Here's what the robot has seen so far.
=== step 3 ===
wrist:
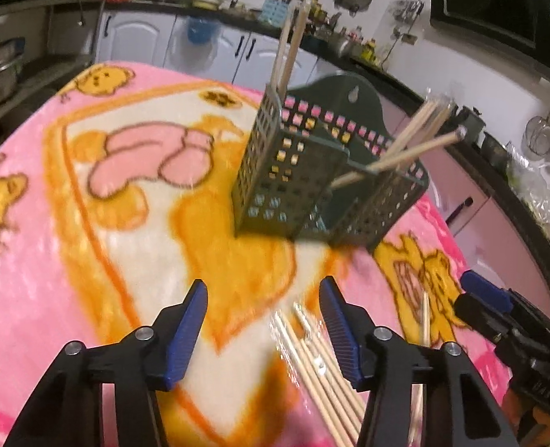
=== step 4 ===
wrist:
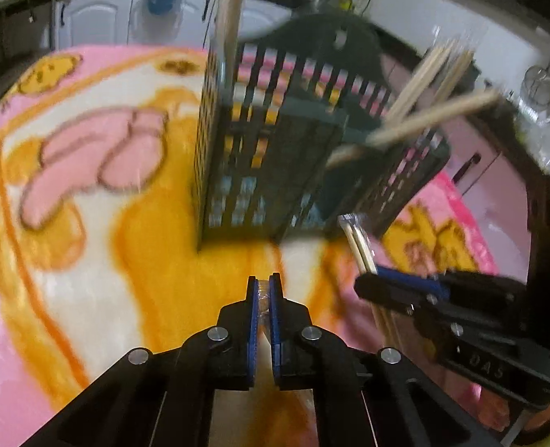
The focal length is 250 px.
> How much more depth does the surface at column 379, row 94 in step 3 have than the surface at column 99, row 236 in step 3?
About 61.7 centimeters
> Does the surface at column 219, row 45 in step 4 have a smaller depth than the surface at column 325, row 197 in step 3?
Yes
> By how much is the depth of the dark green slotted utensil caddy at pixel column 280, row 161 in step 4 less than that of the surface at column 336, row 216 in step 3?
12.5 centimeters
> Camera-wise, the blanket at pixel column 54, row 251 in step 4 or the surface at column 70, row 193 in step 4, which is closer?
The blanket at pixel column 54, row 251 in step 4
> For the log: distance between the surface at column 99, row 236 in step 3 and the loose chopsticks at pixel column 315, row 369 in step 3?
About 19.9 centimeters
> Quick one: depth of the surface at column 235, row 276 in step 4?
About 16.4 centimeters
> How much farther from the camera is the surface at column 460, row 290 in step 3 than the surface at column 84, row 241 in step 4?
19.6 centimeters
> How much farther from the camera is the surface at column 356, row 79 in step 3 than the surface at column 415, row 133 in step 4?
8.5 centimeters
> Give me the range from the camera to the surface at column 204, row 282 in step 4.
About 15.3 centimeters
